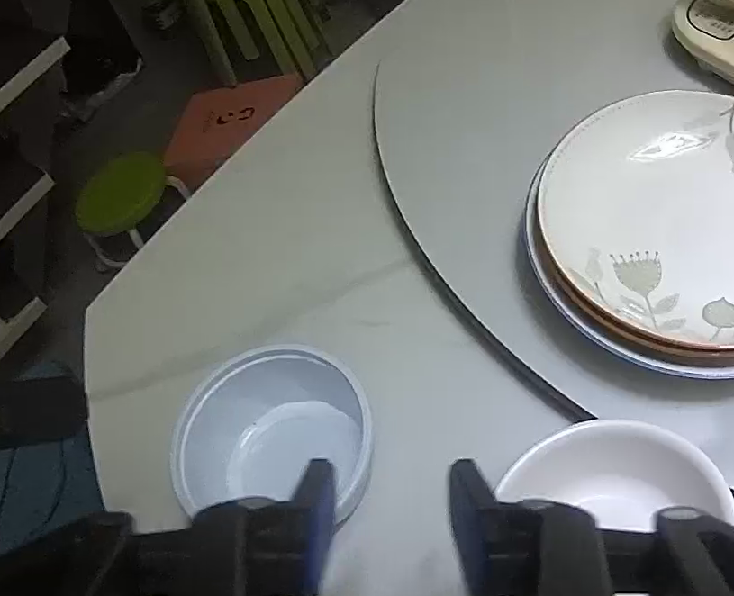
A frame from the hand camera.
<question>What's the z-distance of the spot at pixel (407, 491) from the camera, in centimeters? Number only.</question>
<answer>35.9</answer>
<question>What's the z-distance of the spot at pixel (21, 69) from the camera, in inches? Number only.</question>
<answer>45.2</answer>
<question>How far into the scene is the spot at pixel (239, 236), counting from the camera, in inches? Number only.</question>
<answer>20.1</answer>
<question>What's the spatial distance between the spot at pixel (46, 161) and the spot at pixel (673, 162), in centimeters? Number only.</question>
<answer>159.5</answer>
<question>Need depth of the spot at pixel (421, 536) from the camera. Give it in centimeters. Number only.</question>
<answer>34.2</answer>
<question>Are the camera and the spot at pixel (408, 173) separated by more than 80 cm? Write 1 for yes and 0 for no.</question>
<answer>0</answer>
